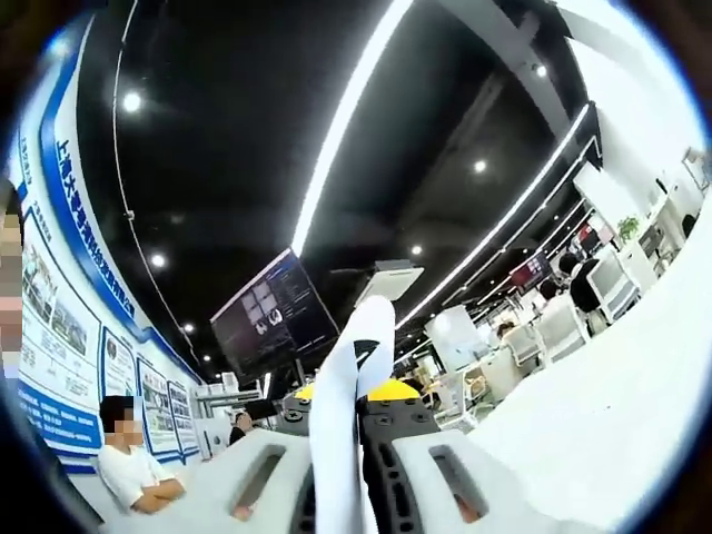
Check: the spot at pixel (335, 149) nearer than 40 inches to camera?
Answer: no
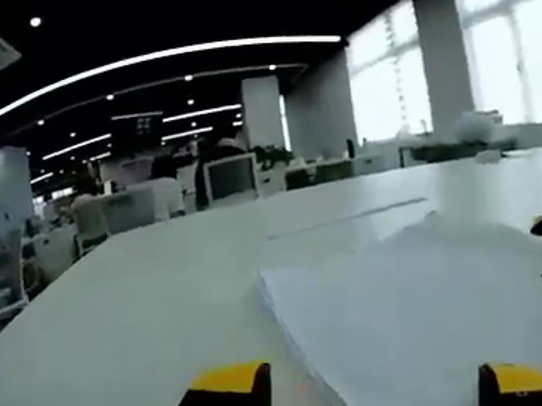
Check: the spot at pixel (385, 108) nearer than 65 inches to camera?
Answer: no
